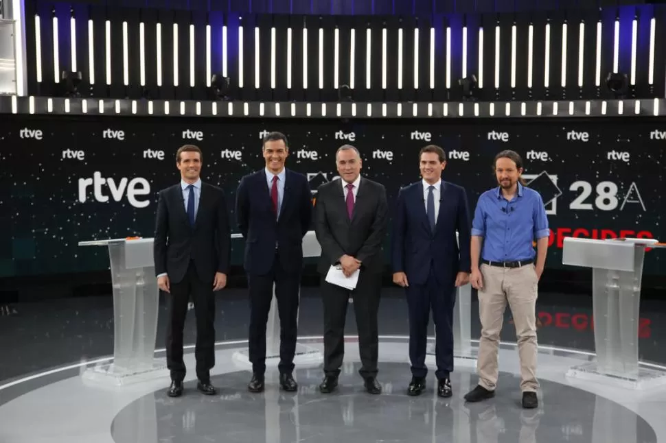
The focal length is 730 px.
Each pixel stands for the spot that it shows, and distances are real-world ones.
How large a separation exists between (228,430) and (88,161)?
18.3 feet

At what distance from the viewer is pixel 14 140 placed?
8.34 metres

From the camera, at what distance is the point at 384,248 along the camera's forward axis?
363 inches

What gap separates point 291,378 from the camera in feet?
15.4

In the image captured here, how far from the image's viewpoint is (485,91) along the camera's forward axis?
8844 mm

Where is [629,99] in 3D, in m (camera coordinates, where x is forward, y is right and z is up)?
(7.97, 3.23, 1.32)

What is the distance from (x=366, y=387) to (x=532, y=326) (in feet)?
3.63

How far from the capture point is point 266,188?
181 inches

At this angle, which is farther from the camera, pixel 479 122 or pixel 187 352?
pixel 479 122

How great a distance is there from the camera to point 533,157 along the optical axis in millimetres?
8805

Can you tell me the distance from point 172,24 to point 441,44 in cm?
326

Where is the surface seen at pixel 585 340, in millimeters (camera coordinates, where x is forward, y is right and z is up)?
(6332, 2179, -1029)

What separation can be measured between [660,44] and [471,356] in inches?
187

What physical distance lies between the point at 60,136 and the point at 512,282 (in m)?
6.11

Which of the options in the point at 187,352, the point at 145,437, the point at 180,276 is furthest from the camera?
the point at 187,352

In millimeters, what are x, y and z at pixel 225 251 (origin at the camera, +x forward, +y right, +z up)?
(4641, -680, -189)

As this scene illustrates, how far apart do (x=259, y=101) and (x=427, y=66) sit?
2.11 meters

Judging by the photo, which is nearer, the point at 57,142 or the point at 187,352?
the point at 187,352

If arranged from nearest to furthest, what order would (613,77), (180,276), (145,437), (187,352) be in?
(145,437) < (180,276) < (187,352) < (613,77)

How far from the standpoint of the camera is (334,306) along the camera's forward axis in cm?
462

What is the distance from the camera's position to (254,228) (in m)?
4.61

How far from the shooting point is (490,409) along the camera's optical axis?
4.28 meters

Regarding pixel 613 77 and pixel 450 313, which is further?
pixel 613 77
